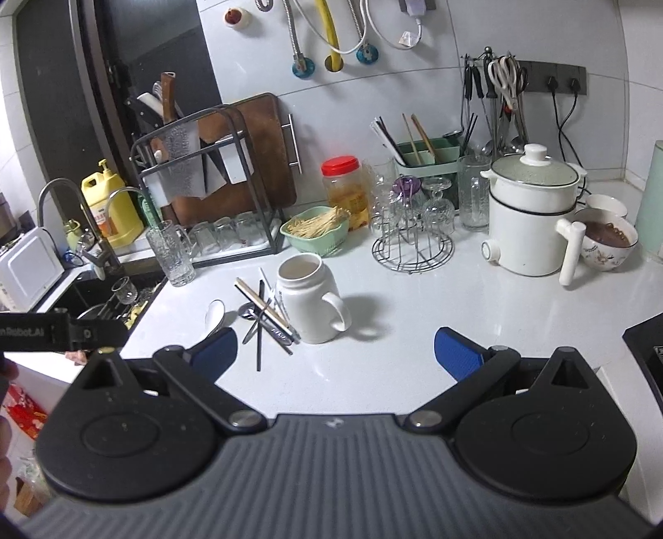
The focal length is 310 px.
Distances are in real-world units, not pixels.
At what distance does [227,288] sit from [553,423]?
0.666 metres

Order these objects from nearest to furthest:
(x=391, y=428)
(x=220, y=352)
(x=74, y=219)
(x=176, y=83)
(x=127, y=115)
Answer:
1. (x=391, y=428)
2. (x=220, y=352)
3. (x=176, y=83)
4. (x=127, y=115)
5. (x=74, y=219)

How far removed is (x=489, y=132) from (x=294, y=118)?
0.487 metres

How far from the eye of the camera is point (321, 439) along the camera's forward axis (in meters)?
0.050

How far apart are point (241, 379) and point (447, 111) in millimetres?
727

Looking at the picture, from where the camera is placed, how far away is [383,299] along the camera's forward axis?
1.690 feet

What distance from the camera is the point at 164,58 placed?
0.696m

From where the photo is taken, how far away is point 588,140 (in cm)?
63.1

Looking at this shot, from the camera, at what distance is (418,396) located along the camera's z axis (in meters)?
0.349

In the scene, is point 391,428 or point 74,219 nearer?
point 391,428

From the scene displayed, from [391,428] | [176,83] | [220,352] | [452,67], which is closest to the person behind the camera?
[391,428]

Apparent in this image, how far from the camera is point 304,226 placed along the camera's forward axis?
2.261ft

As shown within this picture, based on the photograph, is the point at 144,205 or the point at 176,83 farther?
the point at 144,205

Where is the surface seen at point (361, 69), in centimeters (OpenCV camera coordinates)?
(5.9, -44.2, 62.9)

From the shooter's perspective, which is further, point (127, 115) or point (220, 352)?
point (127, 115)

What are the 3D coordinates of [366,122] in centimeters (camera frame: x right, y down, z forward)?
(7.4, -32.8, 70.0)

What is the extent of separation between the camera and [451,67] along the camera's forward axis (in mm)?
602

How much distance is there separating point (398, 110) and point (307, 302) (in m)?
0.528

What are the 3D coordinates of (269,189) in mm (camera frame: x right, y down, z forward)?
(-164, -164, 734)

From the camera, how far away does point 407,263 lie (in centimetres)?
58.1

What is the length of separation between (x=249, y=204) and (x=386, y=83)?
45.4 centimetres

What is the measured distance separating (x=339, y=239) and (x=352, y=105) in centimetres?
32.7

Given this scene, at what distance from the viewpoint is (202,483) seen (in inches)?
1.42
